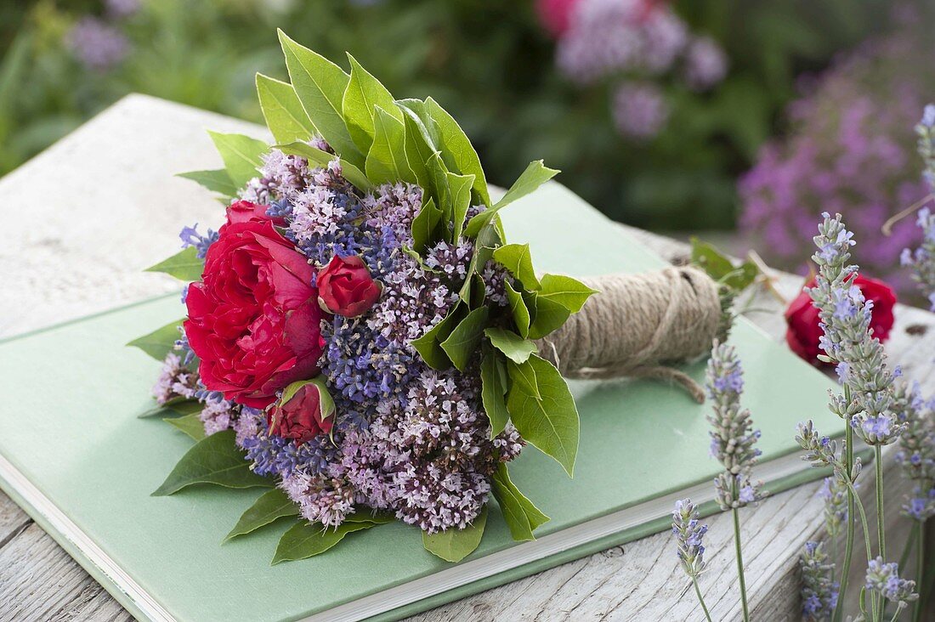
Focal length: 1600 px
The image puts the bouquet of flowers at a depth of 0.57 m.
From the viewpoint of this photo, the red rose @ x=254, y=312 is 0.56 m away.
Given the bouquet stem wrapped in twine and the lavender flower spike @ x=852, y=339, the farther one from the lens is the bouquet stem wrapped in twine.
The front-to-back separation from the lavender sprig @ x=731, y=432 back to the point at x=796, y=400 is 0.18 m.
